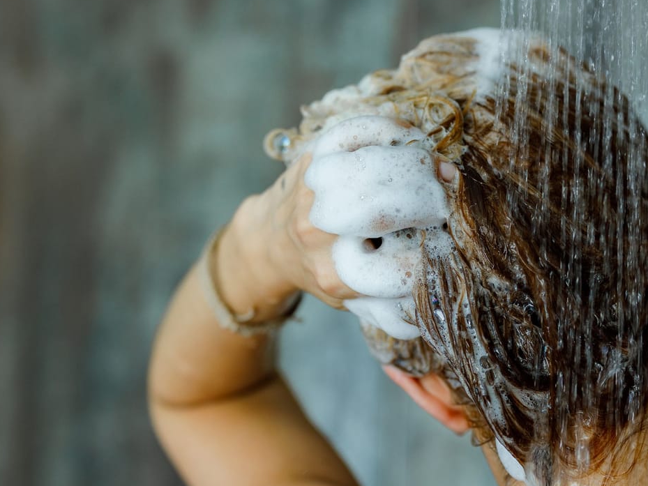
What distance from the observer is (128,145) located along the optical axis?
248 centimetres

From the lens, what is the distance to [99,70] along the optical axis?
99.2 inches

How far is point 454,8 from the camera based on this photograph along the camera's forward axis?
192cm

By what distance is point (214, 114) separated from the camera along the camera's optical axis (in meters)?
2.37

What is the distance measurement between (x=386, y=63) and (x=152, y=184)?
1.99 feet

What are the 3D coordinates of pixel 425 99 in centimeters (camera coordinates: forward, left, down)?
(82, -7, -10)

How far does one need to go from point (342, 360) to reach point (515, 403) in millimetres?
1405

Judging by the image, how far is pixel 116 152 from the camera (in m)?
2.50

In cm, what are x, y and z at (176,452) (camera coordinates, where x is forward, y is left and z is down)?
(122, 15, 22)

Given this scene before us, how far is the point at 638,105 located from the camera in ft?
2.84

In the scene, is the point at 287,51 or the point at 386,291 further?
the point at 287,51

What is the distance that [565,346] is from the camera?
30.9 inches

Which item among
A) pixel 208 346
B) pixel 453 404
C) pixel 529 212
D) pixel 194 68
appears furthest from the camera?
pixel 194 68

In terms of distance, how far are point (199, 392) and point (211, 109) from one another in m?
1.25

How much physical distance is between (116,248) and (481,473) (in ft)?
3.26

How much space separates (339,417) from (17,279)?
2.96ft

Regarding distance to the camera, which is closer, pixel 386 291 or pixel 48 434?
pixel 386 291

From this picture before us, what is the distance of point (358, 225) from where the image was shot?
2.51ft

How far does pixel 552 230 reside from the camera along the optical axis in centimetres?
76

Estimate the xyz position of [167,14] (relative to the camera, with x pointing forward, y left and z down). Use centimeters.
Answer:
(242, 33, -48)

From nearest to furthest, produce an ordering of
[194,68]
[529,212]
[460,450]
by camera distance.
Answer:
[529,212] → [460,450] → [194,68]

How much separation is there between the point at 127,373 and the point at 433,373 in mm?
1649

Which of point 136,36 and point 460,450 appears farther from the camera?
point 136,36
